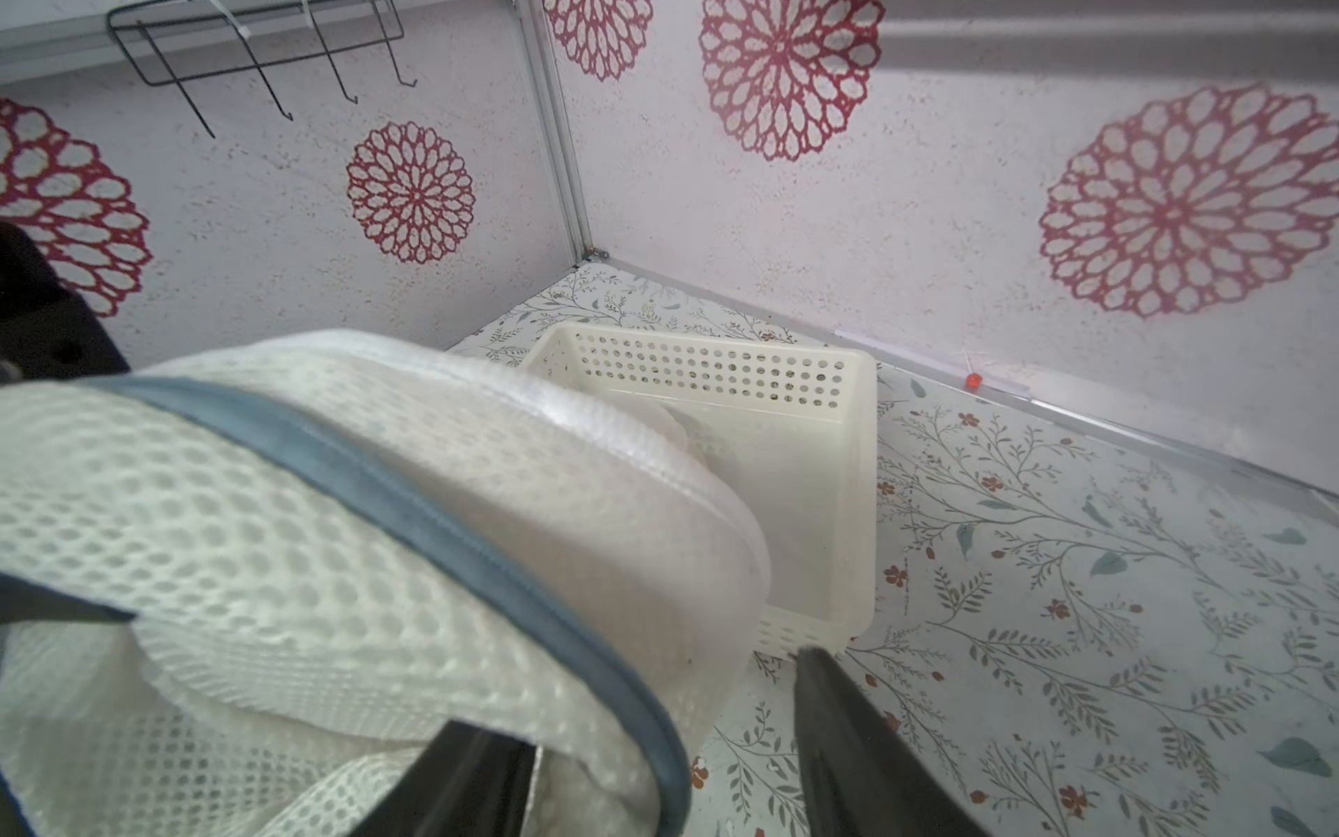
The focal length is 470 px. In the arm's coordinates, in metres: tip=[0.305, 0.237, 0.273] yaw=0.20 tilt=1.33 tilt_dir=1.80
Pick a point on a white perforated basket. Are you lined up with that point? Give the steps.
White perforated basket: pixel (724, 378)
Where the gripper would land if lowered vertically: below the image
Error right in the image ≈ 0.039 m
Error up in the image ≈ 0.362 m
Image right, in the arm's axes = (cos(yaw), sin(yaw)) = (cos(0.20), sin(0.20)) = (0.980, 0.199)
Image up, in the arm's axes = (-sin(yaw), cos(yaw)) = (-0.199, 0.980)
Move = error right * image right + error up * image up = 0.039 * (0.980, 0.199) + 0.362 * (-0.199, 0.980) = (-0.034, 0.363) m
Goal = tip + move = (0.305, 0.237) + (-0.034, 0.363) = (0.271, 0.600) m
Length of the move = sqrt((-0.034)^2 + 0.363^2) = 0.365 m
Lined up (within 0.02 m)? 0.365 >= 0.02, so no
